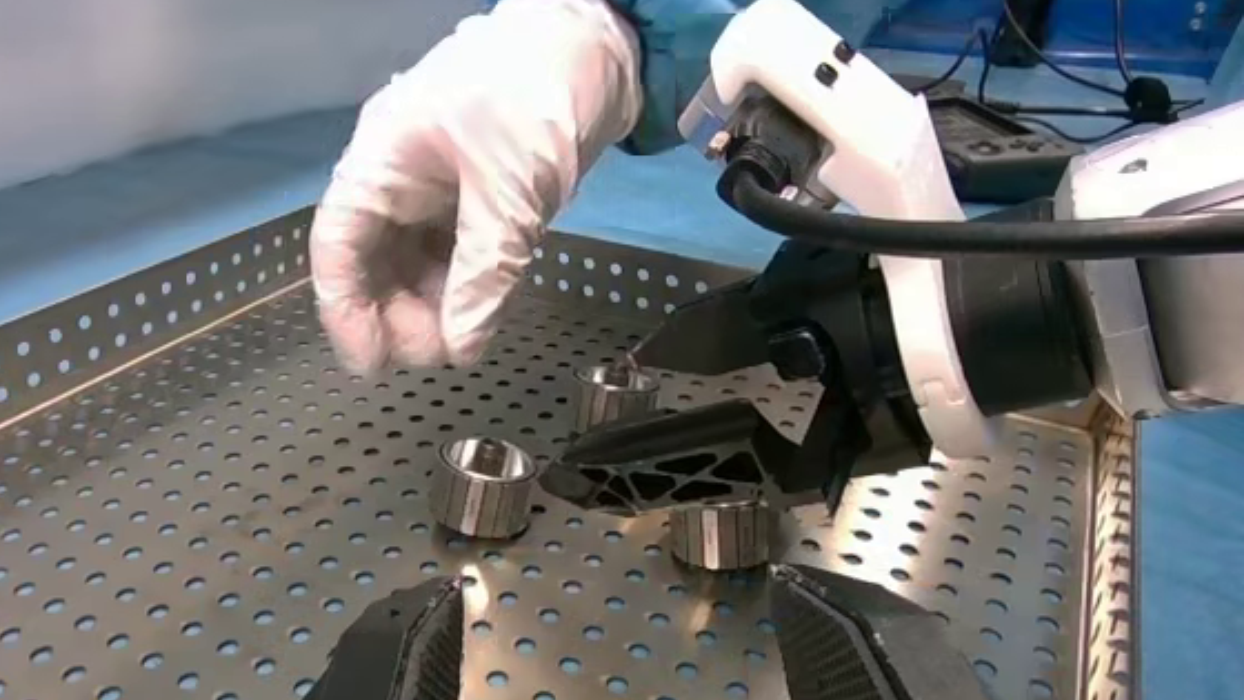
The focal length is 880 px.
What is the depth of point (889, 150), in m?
0.194
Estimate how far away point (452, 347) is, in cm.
28.1
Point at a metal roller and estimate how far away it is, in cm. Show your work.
Pixel: (480, 487)
Opposite edges: (433, 479), (529, 496)
Apparent span = sqrt((529 - 433)**2 + (496 - 479)**2) = 97 px
True span ~ 3.4 cm
Distance from the camera = focal length * true span / apparent span = 880 * 3.4 / 97 = 30.8 cm
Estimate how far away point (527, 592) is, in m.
0.279
